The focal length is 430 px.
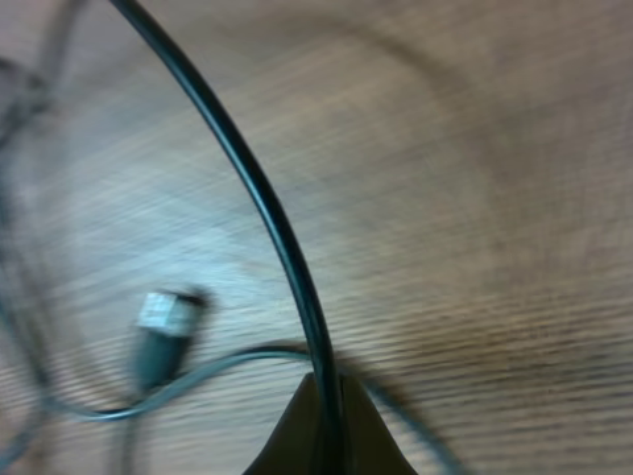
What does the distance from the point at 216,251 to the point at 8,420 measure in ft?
0.38

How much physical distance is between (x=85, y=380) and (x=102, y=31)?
0.12 m

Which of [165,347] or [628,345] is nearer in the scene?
[628,345]

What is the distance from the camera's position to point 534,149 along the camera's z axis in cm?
9.7

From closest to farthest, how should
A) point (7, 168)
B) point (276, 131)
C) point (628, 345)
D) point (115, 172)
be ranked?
1. point (628, 345)
2. point (276, 131)
3. point (115, 172)
4. point (7, 168)

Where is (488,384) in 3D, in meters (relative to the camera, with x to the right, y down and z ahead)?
(0.042, 0.035, 0.101)

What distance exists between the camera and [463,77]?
0.10m

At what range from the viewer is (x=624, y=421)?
9.1 centimetres

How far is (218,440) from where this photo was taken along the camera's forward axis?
0.429ft

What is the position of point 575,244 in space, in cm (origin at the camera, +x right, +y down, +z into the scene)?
(5.8, 0.2, 9.4)

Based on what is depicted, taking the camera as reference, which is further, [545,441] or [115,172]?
[115,172]

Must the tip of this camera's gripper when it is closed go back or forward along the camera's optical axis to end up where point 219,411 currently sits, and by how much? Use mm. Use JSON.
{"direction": "forward", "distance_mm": 36}

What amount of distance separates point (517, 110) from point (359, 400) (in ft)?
0.24

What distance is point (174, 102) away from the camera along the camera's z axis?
13.5cm

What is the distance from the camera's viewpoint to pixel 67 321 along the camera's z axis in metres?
0.15

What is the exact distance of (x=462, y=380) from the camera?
10.4cm

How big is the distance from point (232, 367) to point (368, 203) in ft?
0.21

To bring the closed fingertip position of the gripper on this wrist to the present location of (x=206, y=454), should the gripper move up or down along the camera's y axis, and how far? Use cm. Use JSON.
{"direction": "down", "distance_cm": 3.2}

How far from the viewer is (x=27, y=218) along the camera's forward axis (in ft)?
0.53

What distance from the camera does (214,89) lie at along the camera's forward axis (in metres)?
0.13

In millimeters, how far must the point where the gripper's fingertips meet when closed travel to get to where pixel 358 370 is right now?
20

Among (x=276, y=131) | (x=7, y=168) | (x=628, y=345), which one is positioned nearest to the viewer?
(x=628, y=345)

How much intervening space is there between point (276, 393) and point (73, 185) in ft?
0.33

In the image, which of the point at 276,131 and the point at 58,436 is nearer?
the point at 276,131

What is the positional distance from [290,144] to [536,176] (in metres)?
0.06

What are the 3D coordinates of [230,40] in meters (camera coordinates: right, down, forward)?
(-0.025, -0.058, 0.127)

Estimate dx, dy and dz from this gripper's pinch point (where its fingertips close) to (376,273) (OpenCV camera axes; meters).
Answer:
(0.012, -0.025, 0.016)
